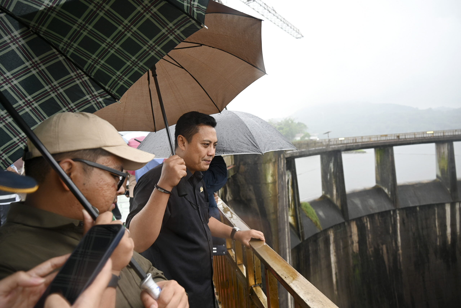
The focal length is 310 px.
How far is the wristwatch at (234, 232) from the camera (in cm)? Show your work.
Opposite edges: (240, 228), (231, 239)
Real size ≈ 6.5 cm
Apparent size = √((240 − 231)² + (239 − 228)²) = 14 px
Distance = focal length × real size ÷ apparent size = 310 × 6.5 ÷ 14 = 143.9 cm
